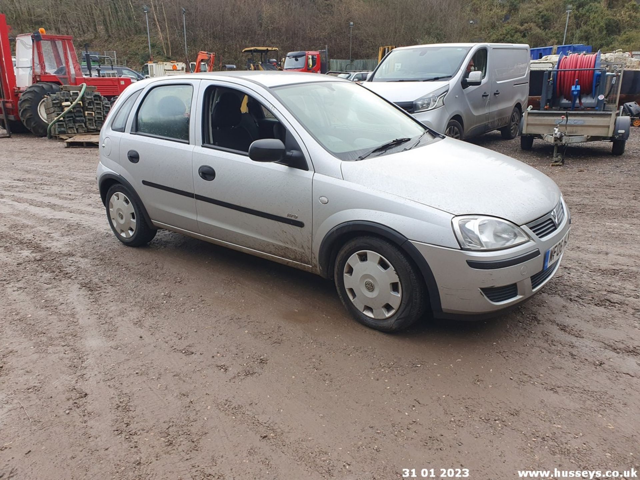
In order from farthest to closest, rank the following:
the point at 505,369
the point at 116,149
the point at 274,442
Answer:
the point at 116,149, the point at 505,369, the point at 274,442

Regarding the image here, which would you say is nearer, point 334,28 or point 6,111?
point 6,111

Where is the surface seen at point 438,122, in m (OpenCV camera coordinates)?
(1.97, -1.95, 8.66)

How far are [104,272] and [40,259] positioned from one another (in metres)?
0.88

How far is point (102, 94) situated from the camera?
17.3m

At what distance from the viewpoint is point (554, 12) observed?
49875 millimetres

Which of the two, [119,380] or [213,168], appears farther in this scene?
[213,168]

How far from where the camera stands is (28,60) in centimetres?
1566

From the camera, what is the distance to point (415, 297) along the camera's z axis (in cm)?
333

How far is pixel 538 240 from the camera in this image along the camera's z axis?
3314 millimetres

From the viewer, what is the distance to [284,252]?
13.2 feet

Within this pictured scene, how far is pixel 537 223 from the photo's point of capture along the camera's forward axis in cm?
337

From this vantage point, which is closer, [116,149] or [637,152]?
[116,149]

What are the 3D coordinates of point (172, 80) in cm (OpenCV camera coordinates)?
(-134, -145, 475)

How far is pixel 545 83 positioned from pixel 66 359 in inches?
360

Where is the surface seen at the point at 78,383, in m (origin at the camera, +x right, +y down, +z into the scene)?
(-1.46, 0.87, 3.16)

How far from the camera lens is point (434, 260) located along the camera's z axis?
3188 millimetres

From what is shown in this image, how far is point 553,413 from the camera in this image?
108 inches

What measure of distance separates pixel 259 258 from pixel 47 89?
1323cm

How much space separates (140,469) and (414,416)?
4.55 ft

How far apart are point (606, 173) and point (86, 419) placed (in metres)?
8.16

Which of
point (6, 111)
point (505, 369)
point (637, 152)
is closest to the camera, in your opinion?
point (505, 369)

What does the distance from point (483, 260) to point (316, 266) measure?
1.24 metres
